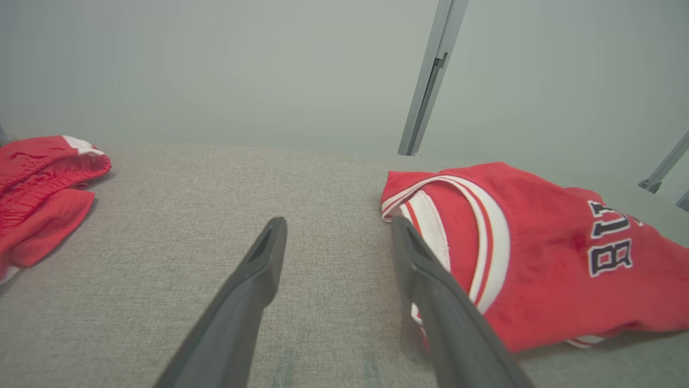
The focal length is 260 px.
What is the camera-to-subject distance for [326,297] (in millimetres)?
180

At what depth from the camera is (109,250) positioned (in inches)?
7.43

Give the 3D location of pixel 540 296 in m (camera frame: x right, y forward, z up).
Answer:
(0.117, 0.156, -0.055)

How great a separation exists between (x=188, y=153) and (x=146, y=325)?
0.248 meters

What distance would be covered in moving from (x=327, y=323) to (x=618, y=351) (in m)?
0.209

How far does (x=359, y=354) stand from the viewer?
0.154 metres

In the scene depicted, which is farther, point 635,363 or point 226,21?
point 226,21

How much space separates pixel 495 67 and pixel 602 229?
619mm

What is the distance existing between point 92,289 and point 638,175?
1453 mm

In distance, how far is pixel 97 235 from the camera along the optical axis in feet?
0.651

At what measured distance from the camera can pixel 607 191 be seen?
1.382ft

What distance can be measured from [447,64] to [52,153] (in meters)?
0.709

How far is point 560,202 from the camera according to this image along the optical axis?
0.546 feet

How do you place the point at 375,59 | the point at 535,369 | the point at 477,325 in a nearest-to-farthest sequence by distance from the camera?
the point at 477,325, the point at 535,369, the point at 375,59

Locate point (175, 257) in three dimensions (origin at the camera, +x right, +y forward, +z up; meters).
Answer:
(-0.124, 0.190, -0.038)

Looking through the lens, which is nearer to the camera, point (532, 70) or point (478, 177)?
point (478, 177)

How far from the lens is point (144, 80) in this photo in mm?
525

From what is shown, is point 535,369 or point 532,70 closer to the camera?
point 535,369

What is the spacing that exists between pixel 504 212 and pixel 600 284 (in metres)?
0.088

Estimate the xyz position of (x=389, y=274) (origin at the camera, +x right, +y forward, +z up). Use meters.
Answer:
(0.034, 0.203, -0.052)

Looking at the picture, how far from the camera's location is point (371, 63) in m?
0.586

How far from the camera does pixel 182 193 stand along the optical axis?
0.835 ft

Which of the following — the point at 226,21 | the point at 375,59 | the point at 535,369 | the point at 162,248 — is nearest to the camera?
the point at 535,369
